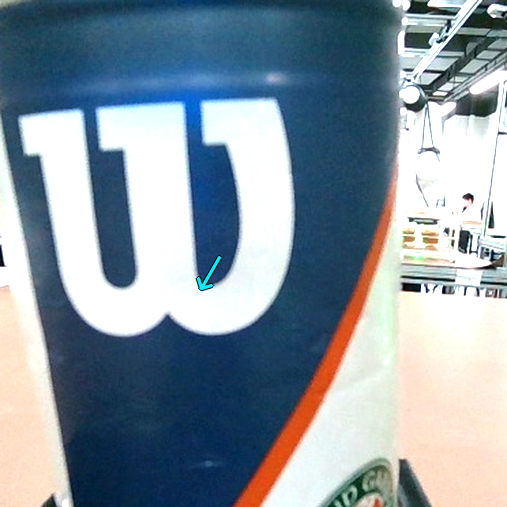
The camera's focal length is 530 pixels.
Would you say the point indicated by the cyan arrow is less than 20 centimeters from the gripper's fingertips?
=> yes
